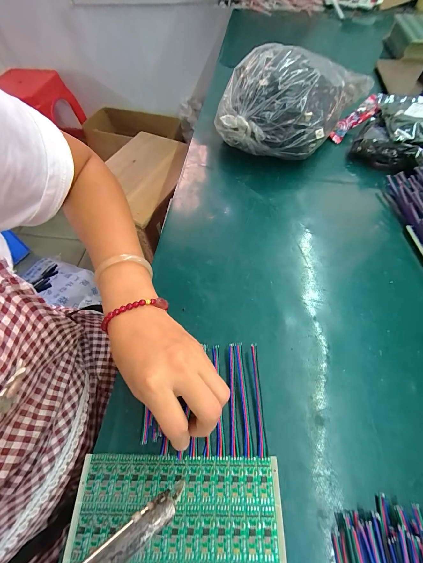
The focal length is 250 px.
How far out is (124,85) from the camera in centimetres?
126.7

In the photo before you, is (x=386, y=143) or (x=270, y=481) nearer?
(x=270, y=481)

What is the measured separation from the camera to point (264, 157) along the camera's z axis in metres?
0.430

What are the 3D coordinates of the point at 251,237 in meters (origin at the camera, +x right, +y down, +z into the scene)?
(0.055, -0.062, 0.347)

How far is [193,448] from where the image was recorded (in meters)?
0.220

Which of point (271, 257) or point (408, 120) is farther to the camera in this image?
point (408, 120)

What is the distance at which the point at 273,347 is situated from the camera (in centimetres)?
26.7

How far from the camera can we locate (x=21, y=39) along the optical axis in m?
1.165

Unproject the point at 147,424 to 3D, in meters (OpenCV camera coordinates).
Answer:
(-0.058, 0.131, 0.227)

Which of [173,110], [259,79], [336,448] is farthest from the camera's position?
[173,110]

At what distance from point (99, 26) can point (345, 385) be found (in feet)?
5.328

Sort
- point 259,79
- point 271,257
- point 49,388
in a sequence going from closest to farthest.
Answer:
point 49,388, point 271,257, point 259,79

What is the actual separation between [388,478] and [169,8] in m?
1.540

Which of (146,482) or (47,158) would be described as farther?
(47,158)

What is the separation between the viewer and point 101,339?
372 millimetres

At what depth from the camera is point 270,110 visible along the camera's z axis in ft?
1.210

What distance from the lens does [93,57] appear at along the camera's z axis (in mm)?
1186

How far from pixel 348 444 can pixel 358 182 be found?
1.310 ft

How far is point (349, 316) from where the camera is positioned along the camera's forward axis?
28.8 centimetres

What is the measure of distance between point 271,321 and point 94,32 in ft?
5.049

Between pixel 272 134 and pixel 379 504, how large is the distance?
44.4 cm

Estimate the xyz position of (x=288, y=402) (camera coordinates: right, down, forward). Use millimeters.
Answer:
(74, 117, 239)

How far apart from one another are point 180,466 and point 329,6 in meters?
1.326
